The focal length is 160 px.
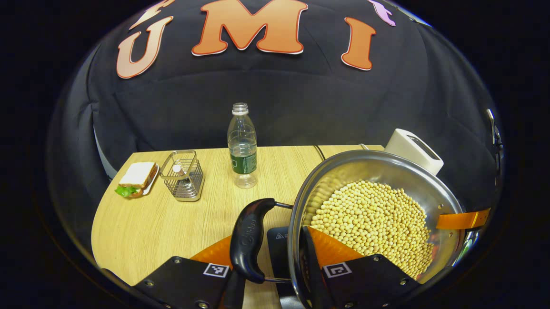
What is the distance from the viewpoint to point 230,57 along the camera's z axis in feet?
1.27

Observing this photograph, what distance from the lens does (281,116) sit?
557 millimetres

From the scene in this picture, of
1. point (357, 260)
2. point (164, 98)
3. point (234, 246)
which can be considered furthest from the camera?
point (164, 98)

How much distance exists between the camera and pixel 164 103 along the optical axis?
0.45 metres

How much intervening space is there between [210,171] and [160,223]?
9.53 inches

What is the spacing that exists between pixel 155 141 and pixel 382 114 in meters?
1.07

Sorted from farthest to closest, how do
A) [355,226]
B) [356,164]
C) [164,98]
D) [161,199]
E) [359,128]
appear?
[359,128], [164,98], [161,199], [356,164], [355,226]

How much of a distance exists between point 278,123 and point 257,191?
0.31 m

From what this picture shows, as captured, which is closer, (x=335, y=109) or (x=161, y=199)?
(x=161, y=199)

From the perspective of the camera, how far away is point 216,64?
0.40 m

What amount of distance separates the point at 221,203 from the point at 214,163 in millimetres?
190

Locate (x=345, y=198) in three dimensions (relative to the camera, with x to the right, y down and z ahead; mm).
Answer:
(99, 70, 191)

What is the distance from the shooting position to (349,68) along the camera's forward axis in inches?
17.35

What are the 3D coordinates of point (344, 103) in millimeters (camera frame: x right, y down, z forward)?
(276, -236, 535)

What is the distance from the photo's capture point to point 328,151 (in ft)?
1.95

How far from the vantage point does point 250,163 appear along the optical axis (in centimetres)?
34.0

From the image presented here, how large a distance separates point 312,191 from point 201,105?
1.713 feet

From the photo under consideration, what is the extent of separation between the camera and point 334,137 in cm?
63.8

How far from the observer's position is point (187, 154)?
516 mm

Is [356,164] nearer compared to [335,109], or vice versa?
[356,164]

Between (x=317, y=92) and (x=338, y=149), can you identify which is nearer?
(x=317, y=92)

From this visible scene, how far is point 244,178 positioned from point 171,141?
451mm

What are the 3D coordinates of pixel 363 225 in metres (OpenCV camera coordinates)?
(0.115, 0.104, 0.153)
